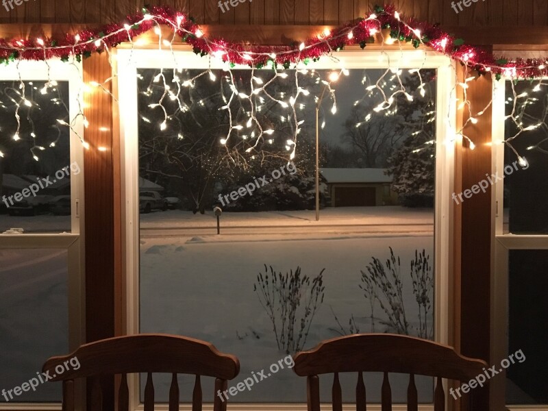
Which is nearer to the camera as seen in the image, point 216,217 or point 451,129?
point 451,129

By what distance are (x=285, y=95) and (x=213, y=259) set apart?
40.9 inches

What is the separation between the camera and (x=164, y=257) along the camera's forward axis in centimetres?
253

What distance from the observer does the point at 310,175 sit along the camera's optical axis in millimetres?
2344

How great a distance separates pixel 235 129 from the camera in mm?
2305

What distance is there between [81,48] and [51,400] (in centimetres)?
174

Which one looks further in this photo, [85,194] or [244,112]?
[244,112]

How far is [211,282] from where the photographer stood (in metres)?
2.57

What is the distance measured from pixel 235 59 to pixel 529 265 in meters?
1.75

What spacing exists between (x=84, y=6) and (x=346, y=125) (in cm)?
138

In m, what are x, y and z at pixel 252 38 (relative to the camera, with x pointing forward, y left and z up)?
(1.90, 0.10, 0.74)

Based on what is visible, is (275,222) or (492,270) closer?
(492,270)

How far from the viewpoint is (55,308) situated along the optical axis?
7.28 ft

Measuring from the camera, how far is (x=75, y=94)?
2.02 metres

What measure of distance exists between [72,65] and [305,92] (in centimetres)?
113

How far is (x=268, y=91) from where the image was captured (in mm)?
2275

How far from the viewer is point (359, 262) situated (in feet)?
8.11

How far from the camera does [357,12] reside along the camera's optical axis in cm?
193

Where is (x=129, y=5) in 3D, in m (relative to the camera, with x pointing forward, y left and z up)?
(1.92, 0.65, 0.89)

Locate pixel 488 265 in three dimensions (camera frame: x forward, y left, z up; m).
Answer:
(1.95, -0.97, -0.27)

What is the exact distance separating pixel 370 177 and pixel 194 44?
1.16 meters
